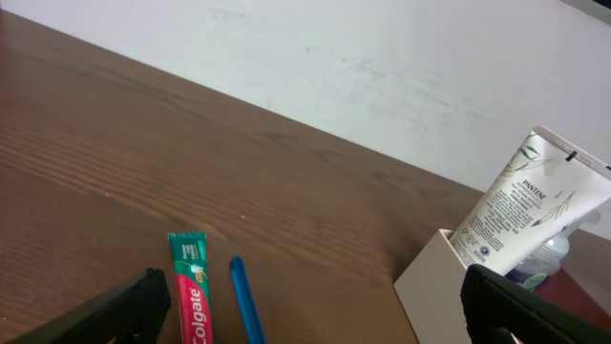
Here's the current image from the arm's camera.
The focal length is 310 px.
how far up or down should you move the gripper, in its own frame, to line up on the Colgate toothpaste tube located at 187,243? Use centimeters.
11.0 cm down
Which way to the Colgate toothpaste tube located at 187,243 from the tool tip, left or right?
left
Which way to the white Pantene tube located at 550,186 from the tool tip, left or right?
right
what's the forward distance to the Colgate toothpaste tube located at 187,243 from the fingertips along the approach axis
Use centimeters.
15.5 cm
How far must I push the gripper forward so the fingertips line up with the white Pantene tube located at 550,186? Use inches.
5.7 in
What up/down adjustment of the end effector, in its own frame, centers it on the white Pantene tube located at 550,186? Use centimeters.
4.6 cm down
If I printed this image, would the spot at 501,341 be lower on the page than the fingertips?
yes
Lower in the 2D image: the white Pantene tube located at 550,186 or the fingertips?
the fingertips
